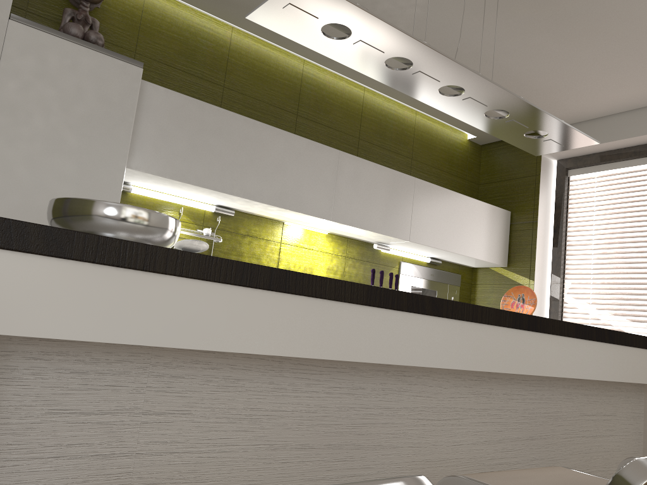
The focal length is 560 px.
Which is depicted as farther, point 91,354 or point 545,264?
point 545,264

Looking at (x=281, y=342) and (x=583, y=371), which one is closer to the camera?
(x=281, y=342)

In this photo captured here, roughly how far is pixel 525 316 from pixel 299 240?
189cm

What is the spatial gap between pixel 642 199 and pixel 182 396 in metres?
3.52

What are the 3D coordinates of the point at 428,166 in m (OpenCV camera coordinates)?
(0.80, -0.58, 4.28)

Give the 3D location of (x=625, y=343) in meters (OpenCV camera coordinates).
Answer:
(1.20, 0.40, 2.23)

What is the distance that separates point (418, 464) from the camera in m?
1.80

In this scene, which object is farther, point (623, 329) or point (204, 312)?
point (623, 329)

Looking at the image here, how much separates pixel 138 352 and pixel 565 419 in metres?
1.83

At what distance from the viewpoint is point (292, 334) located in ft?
4.23

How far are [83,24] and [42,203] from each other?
3.20ft

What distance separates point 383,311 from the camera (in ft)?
4.80

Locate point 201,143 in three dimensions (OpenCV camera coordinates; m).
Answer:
(-0.61, -0.50, 2.79)

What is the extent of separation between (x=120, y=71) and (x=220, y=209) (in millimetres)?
967

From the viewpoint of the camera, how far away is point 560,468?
4.48 feet

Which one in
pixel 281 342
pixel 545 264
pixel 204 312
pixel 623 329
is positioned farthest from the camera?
pixel 545 264

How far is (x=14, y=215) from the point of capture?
216cm

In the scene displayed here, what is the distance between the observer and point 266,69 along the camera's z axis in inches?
136

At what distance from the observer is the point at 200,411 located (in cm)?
136

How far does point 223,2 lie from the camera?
2998mm

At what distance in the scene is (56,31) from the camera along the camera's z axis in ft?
7.50

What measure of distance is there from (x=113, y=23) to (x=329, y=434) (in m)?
2.39

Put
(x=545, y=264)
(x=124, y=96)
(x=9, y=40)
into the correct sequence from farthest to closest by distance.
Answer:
1. (x=545, y=264)
2. (x=124, y=96)
3. (x=9, y=40)
